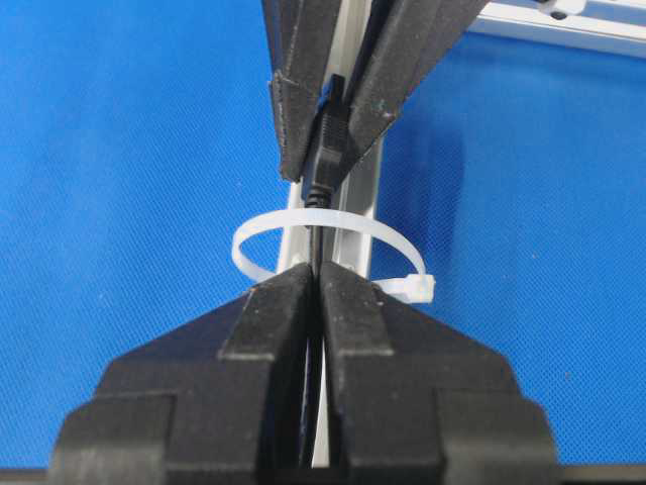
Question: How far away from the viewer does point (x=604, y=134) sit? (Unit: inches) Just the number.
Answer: 10.6

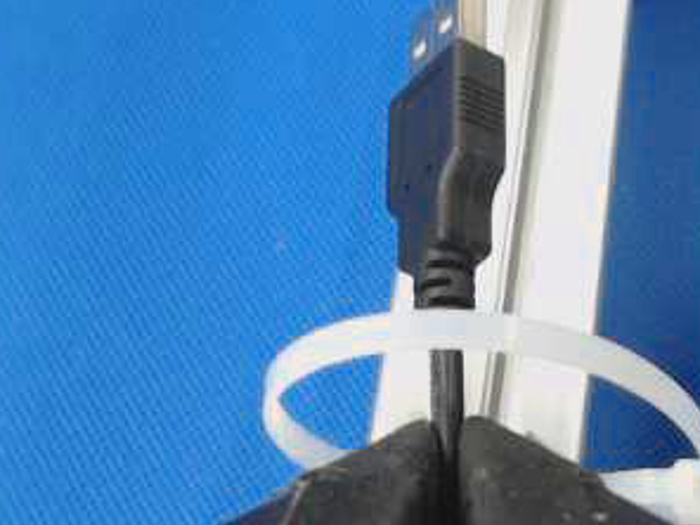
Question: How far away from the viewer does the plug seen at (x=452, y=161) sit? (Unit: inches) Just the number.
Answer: 5.9

